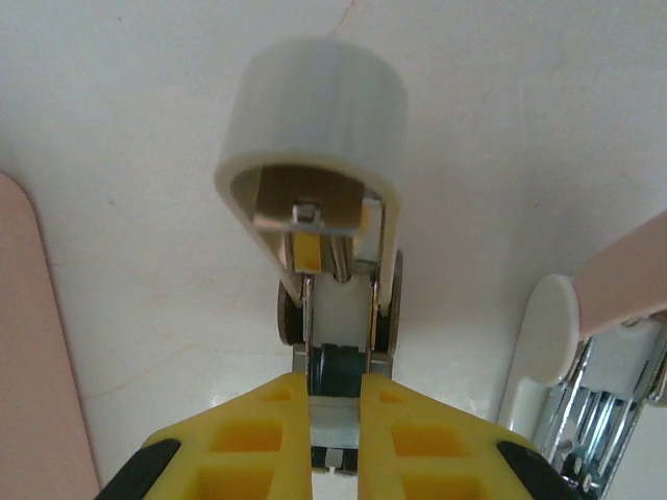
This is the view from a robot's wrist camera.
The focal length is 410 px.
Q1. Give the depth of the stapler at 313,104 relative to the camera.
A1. 48 mm

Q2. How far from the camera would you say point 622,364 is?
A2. 87 mm

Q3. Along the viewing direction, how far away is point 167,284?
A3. 122 mm

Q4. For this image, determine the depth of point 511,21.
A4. 95 mm

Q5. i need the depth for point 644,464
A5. 112 mm

